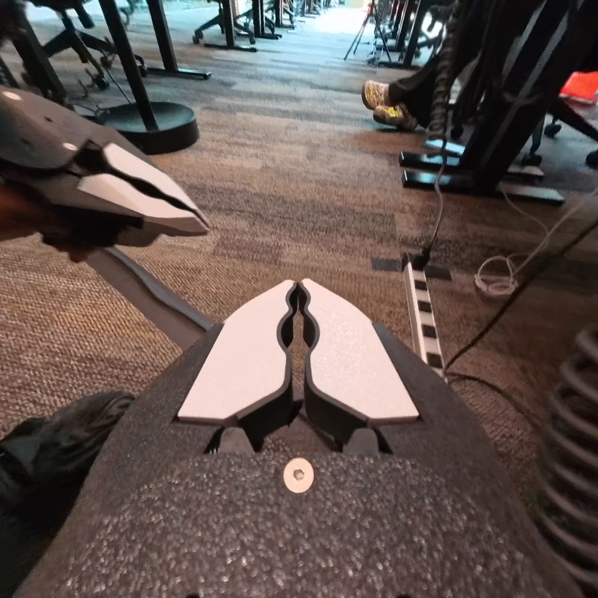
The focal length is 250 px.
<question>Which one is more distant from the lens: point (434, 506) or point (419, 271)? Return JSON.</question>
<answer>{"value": "point (419, 271)"}</answer>
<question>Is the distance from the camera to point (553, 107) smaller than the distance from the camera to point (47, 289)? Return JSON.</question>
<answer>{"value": false}</answer>
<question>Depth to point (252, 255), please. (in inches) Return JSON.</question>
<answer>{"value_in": 26.1}</answer>
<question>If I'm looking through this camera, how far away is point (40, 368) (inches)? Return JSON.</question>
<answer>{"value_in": 17.5}</answer>
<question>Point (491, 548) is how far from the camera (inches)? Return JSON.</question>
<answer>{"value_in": 1.6}</answer>
